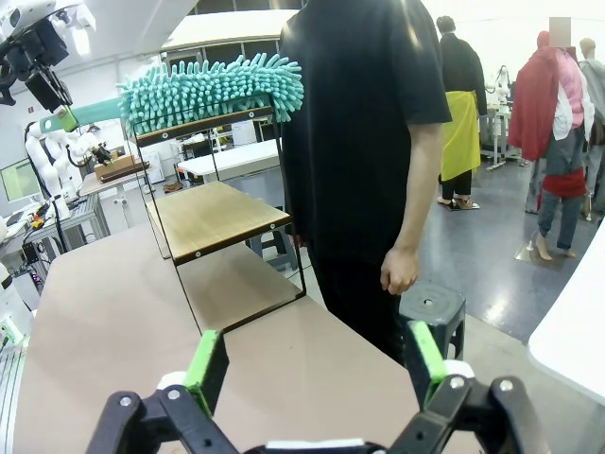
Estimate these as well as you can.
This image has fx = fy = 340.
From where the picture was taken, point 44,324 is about 62.7 cm away.
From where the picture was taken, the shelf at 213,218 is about 61.1 cm away.
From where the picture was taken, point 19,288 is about 191.4 cm away.
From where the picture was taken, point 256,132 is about 581.1 cm away.
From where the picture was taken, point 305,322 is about 55.9 cm away.
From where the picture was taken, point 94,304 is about 69.5 cm away.
